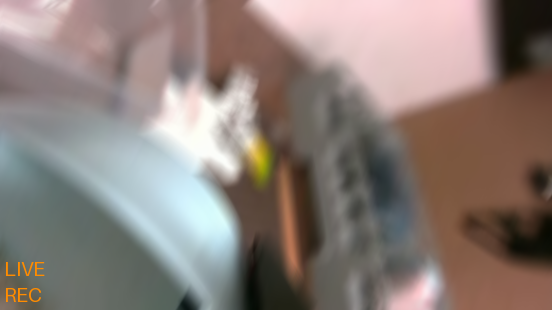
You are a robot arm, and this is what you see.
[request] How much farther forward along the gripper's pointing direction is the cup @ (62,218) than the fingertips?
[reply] 1.9 cm forward.
